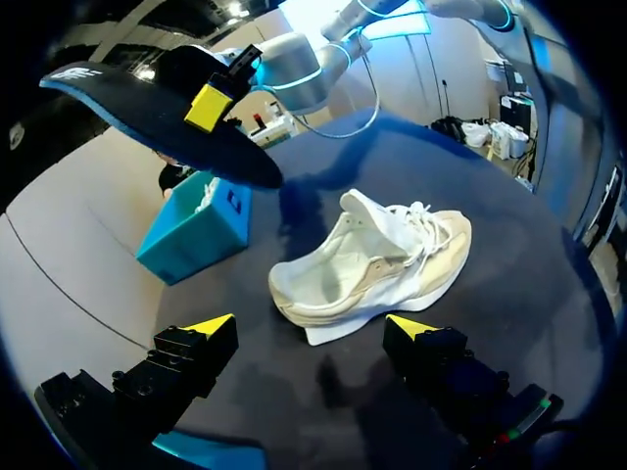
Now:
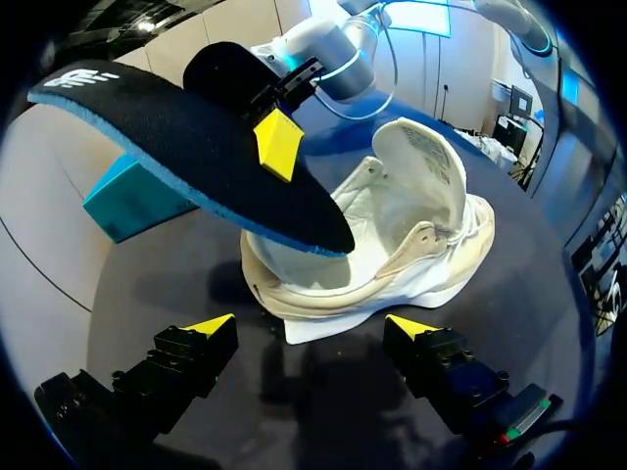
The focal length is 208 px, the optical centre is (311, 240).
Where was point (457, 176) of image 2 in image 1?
[385, 227]
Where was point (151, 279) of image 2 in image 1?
[205, 311]
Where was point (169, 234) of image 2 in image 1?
[216, 275]
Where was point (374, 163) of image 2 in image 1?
[348, 216]
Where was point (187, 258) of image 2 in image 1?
[233, 293]
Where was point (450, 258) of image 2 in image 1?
[421, 271]
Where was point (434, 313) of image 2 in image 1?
[423, 315]
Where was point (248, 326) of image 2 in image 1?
[283, 336]
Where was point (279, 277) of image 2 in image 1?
[293, 300]
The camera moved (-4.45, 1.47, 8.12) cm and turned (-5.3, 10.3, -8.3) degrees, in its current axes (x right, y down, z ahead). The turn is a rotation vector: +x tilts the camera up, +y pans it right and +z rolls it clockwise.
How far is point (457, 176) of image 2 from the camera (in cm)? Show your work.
Match in image 1: (385, 227)
Lens distortion: too large to triangulate
Depth by eye ≈ 8.6 cm
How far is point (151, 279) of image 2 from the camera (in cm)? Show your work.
Match in image 1: (205, 311)
Lens distortion: too large to triangulate
Depth by eye ≈ 25.7 cm
